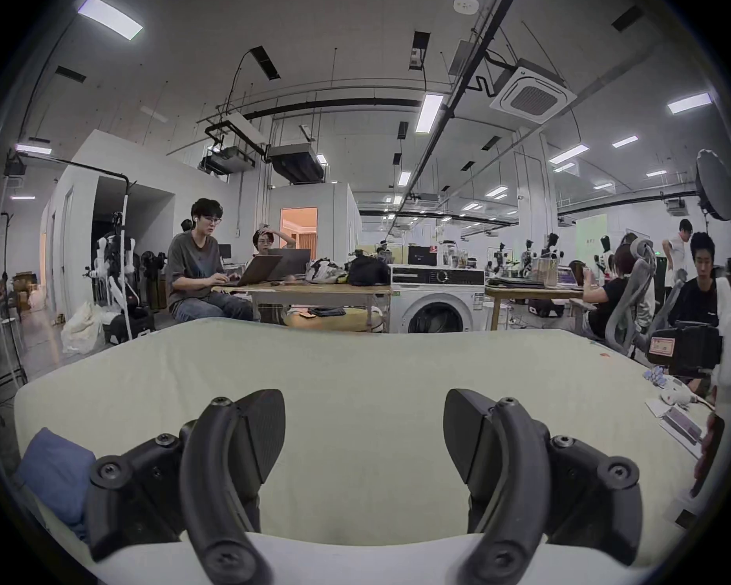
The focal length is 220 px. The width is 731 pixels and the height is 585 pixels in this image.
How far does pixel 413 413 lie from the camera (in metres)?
0.412

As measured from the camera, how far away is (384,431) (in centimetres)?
35.5

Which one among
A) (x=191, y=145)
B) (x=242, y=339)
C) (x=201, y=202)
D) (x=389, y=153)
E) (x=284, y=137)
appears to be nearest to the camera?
(x=242, y=339)

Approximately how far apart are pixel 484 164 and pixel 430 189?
242.8cm

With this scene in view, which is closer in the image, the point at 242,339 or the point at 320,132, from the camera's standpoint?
the point at 242,339

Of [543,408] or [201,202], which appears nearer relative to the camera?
[543,408]

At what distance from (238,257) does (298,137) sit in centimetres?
416.8

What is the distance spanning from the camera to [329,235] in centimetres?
599.0

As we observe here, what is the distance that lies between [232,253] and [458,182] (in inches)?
330.59

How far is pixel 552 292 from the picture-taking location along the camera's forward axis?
1.173 meters

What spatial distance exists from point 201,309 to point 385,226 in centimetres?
746.5

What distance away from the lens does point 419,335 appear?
3.101 ft

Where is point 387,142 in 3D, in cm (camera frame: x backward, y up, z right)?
(-666.9, 523.5, 78.4)

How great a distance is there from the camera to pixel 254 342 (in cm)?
76.8

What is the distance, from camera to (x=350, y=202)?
646.0 centimetres

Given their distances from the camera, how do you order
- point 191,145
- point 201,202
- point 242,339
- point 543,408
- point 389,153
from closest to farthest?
point 543,408, point 242,339, point 201,202, point 191,145, point 389,153

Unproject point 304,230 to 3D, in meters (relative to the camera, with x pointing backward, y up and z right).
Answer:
(-6.263, 1.815, -1.780)

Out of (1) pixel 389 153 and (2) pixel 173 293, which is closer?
(2) pixel 173 293

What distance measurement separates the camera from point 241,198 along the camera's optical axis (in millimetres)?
5059

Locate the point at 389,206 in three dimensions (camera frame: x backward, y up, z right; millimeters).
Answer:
(-7988, 3215, 901)

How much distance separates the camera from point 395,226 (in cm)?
778.7

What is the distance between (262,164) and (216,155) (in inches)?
57.95

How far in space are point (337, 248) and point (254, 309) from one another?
4.866 metres
